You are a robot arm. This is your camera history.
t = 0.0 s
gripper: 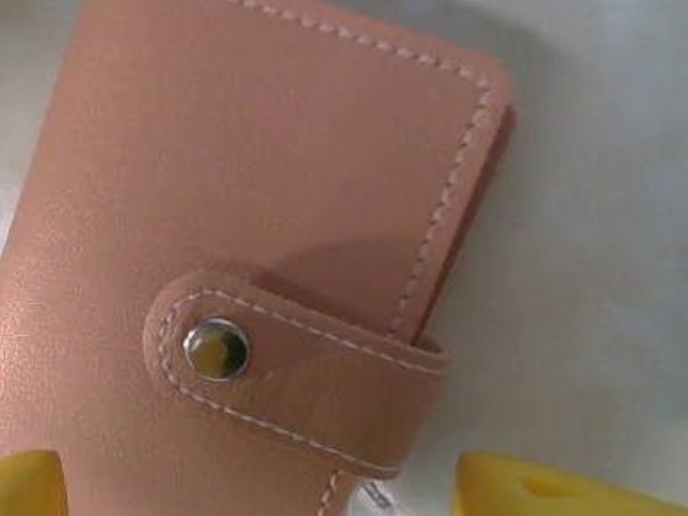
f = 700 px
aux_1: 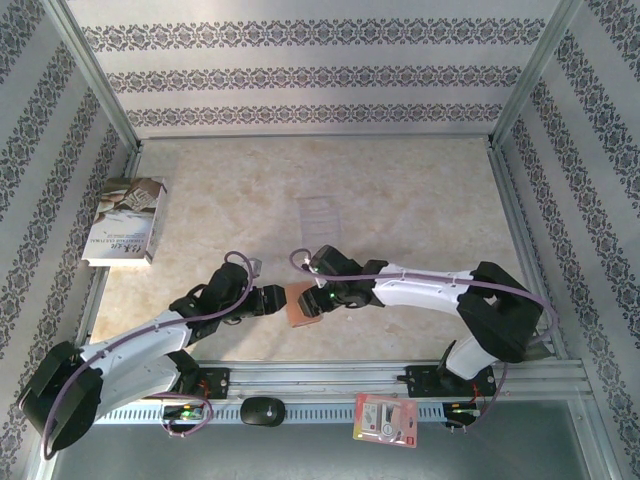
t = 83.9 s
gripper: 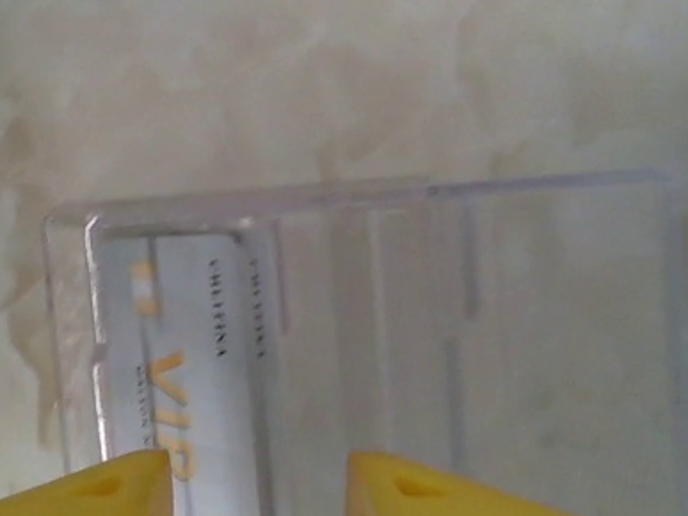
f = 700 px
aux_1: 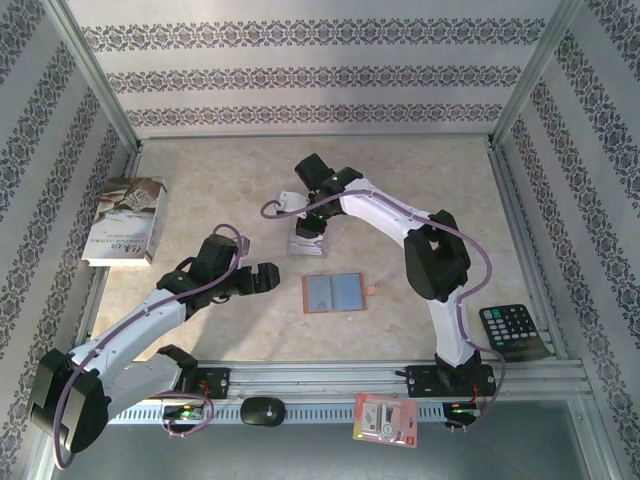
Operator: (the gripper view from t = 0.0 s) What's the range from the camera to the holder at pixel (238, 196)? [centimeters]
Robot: 10.6
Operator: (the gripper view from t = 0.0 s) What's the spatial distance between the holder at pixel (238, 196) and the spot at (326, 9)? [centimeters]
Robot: 3.1
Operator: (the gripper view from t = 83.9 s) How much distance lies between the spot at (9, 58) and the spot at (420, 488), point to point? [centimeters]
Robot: 13.8
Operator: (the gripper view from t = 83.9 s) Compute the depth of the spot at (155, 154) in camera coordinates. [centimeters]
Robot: 16.6
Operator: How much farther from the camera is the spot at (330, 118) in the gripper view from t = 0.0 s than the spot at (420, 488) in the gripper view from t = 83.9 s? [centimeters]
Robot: 2.0
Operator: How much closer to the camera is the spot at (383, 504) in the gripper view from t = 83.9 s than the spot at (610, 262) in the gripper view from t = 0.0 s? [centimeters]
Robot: 4.0
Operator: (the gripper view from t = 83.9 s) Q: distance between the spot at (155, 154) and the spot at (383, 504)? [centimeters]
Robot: 11.4
